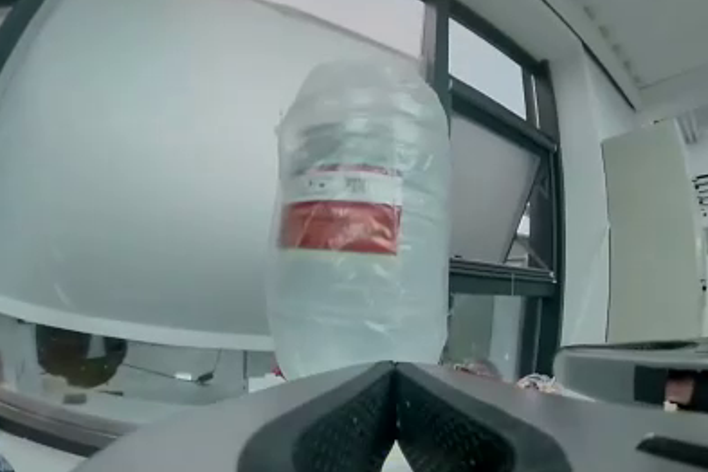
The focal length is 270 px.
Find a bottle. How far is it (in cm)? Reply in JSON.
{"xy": [357, 276], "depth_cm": 28.4}
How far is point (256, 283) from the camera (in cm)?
75.8
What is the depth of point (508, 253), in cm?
133.5
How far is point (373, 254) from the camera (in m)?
0.29
